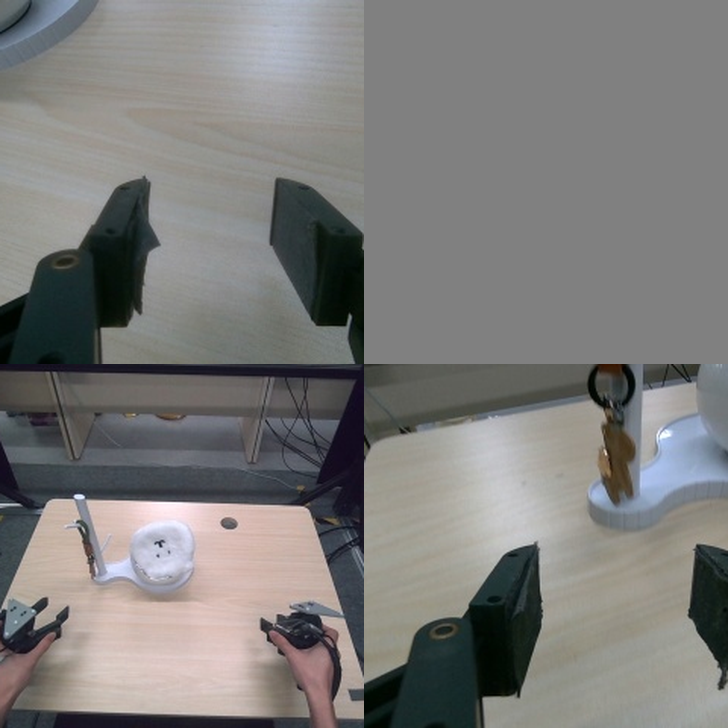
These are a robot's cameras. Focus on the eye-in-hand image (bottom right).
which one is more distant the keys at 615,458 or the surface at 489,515 the surface at 489,515
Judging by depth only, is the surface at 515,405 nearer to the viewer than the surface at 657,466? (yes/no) no
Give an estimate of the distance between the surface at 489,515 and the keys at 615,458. 11.0 centimetres
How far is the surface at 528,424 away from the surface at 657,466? 21.5 centimetres
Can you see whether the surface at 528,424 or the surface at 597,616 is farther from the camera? the surface at 528,424
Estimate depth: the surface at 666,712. 13.3 centimetres
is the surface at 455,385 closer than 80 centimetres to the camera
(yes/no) no
